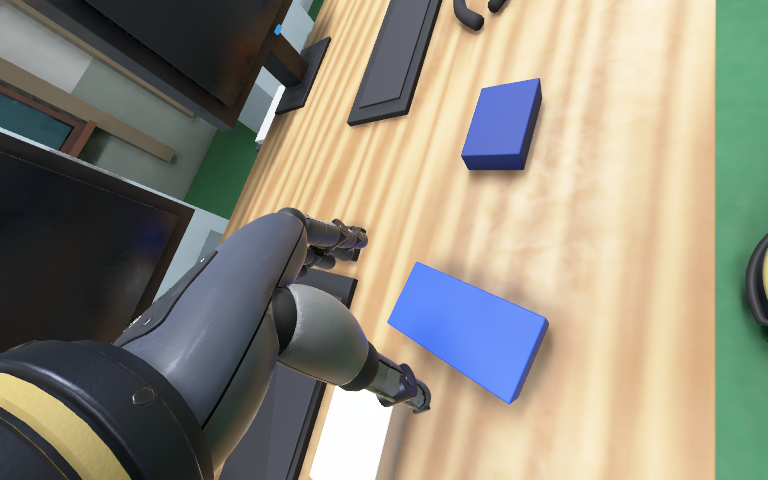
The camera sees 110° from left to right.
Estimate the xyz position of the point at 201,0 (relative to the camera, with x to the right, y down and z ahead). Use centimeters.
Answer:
(-38.8, -50.9, 58.1)

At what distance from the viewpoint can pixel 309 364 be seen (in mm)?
97

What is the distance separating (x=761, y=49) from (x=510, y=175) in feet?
4.105

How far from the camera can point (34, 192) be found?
42.9 cm

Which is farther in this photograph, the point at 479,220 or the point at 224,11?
the point at 224,11

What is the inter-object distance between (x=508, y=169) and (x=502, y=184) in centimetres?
2.3

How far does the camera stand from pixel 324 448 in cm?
34.3

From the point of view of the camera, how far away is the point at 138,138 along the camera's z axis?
2853 mm

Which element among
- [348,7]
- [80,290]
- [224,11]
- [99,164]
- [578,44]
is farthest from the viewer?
[99,164]

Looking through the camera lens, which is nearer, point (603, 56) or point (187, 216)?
point (603, 56)

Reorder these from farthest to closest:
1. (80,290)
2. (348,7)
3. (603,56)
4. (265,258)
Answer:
(348,7)
(80,290)
(603,56)
(265,258)

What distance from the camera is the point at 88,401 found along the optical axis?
4.7 cm

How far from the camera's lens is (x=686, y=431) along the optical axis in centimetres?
22.8

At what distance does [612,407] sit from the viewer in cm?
25.6

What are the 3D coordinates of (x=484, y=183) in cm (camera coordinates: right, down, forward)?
(14.9, -8.4, 40.5)

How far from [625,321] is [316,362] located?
1.044ft

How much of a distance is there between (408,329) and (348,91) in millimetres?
620

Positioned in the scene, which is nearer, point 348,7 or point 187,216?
point 187,216

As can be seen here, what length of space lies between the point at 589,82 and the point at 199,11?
75.3cm

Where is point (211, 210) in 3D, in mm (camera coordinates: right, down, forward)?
(-1738, -297, 2755)

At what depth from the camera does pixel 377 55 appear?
0.643 m

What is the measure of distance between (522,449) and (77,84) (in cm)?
411.9

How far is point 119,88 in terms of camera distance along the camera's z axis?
2.777 m
